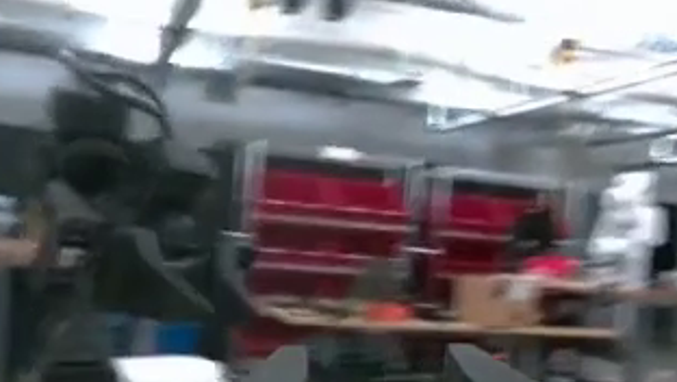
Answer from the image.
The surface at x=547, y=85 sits 520 cm from the camera.
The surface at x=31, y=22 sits 410 cm from the camera.
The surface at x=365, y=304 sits 364 cm from the camera.
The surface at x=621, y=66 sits 503 cm from the camera.
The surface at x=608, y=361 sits 391 cm from the camera.
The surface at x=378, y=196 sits 492 cm from the camera.
